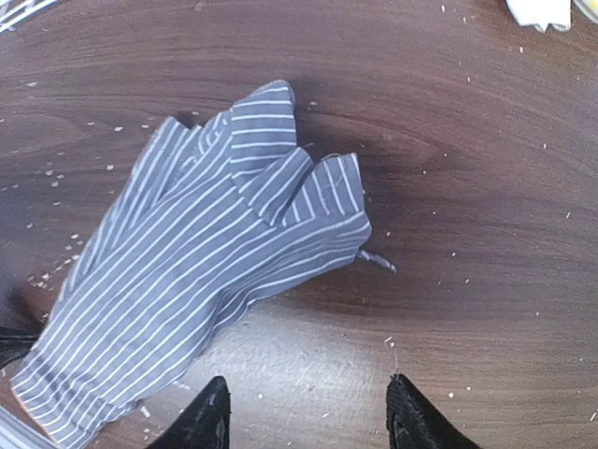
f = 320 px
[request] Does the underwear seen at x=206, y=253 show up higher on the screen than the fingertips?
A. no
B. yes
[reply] B.
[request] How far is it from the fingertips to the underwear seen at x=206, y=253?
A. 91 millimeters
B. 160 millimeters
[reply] A.
